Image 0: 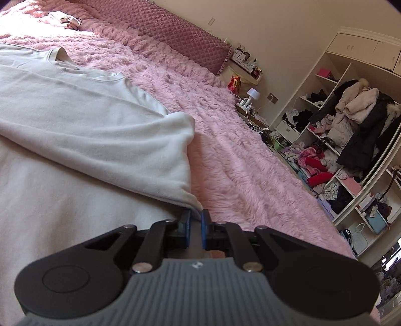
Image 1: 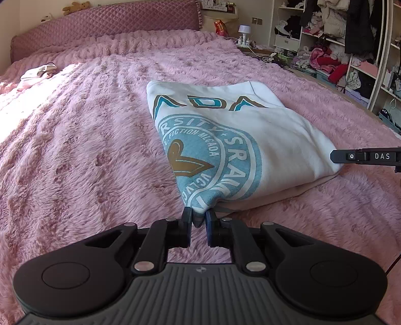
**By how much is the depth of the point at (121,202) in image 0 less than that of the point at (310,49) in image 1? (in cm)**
171 cm

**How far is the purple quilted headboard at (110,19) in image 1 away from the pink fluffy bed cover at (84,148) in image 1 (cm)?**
185 cm

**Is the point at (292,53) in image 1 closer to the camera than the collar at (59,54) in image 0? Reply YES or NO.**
NO

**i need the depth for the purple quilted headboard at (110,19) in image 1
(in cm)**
129 cm

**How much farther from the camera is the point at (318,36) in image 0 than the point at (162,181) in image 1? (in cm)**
157 cm

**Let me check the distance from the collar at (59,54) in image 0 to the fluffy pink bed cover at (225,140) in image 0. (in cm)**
42 cm

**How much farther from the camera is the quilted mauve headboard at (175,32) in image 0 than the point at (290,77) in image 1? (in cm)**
83 cm

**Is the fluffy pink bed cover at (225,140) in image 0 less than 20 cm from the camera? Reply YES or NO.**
NO

